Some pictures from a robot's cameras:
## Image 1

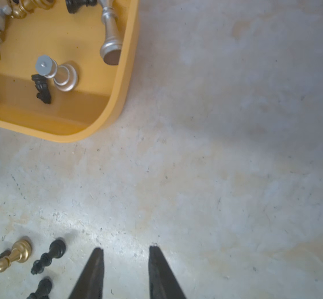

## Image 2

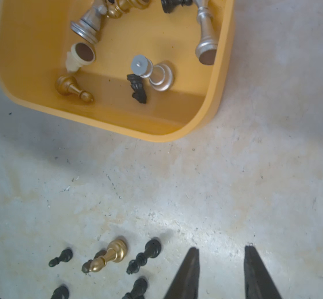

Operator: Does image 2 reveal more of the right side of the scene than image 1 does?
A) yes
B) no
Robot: B
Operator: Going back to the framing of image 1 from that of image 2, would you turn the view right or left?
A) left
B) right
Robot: B
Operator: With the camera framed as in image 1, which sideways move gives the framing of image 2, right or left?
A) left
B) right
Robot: A
